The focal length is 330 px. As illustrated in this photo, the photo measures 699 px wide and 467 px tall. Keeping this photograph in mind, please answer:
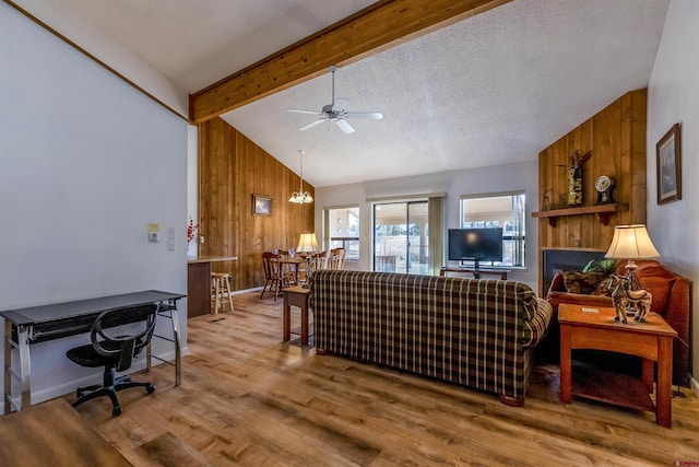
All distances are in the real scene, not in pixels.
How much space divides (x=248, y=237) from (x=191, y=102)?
381 centimetres

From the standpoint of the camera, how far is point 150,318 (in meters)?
2.31

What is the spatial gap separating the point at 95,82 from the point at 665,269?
16.6 ft

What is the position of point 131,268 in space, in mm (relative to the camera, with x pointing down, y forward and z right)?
(312, 2934, -1945)

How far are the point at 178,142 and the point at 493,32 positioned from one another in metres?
3.43

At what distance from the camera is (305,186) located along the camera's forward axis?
870cm

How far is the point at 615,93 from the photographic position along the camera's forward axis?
161 inches

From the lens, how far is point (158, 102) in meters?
3.12

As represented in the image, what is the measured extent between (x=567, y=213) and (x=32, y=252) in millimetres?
6048

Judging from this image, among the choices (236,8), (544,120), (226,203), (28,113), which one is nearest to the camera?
(28,113)

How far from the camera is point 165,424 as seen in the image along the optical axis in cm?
210

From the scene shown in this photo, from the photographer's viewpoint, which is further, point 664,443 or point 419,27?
point 419,27

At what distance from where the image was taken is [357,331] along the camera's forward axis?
3012mm

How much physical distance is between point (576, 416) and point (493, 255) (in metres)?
4.18

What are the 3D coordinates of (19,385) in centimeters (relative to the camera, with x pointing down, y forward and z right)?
(106, 230, -232)

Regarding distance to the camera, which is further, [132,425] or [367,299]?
[367,299]

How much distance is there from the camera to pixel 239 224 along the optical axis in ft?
22.9

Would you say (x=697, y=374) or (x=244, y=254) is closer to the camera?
(x=697, y=374)

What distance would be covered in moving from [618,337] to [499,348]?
0.73 metres

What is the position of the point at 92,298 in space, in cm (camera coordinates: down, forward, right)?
(52, 267, -209)

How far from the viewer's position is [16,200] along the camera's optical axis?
2.29 meters

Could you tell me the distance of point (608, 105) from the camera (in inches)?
170

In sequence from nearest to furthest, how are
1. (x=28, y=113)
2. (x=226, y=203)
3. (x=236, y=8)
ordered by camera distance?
(x=28, y=113), (x=236, y=8), (x=226, y=203)
